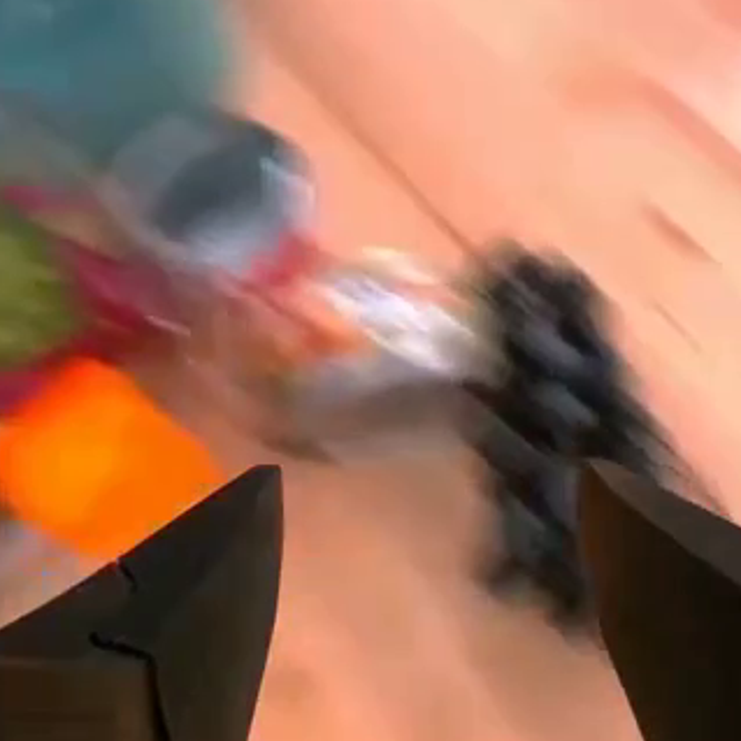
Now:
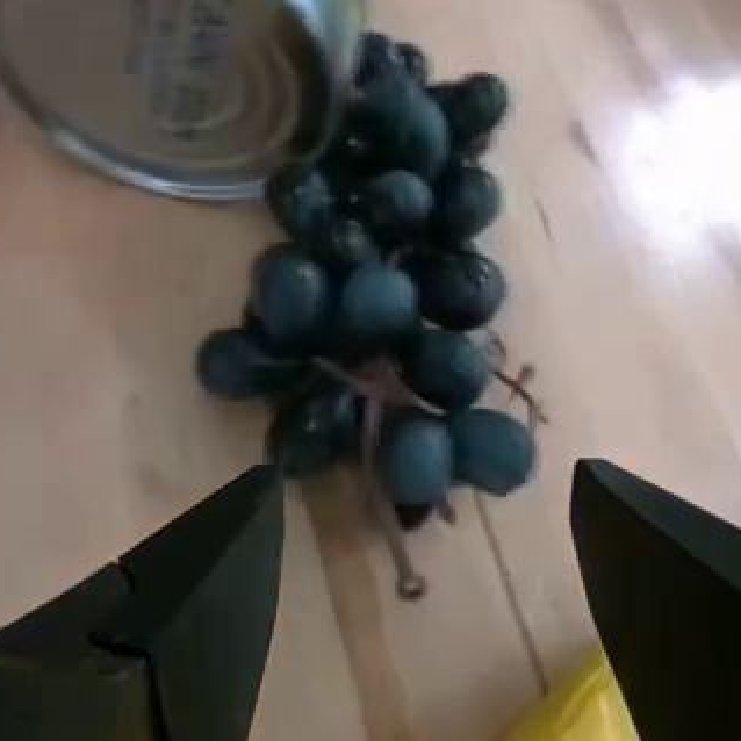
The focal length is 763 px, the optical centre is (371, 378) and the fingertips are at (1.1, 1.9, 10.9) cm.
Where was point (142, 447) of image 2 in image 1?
[464, 639]
